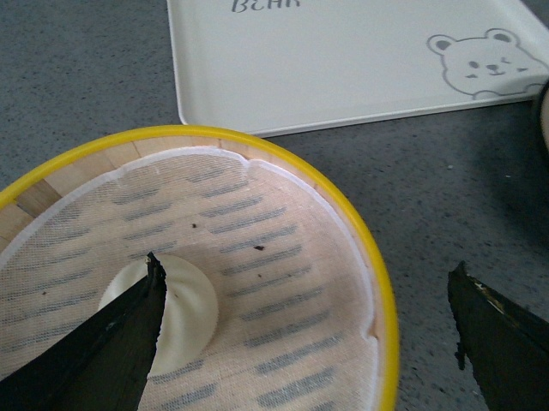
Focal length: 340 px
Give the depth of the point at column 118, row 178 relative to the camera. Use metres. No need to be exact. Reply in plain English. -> Looking through the camera, the point at column 118, row 178 is about 0.21 metres away.
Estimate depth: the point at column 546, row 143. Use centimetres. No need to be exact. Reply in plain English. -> The distance between the lens and the point at column 546, row 143 is 23 centimetres.
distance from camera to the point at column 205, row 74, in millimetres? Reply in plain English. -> Along the camera's viewing axis, the point at column 205, row 74 is 316 millimetres out.
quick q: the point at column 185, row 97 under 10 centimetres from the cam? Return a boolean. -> False
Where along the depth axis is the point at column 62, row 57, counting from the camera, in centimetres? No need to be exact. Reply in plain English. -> The depth of the point at column 62, row 57 is 32 centimetres.
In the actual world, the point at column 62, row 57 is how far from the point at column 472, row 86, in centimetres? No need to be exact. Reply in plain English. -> Going straight from the point at column 62, row 57 to the point at column 472, row 86 covers 39 centimetres.
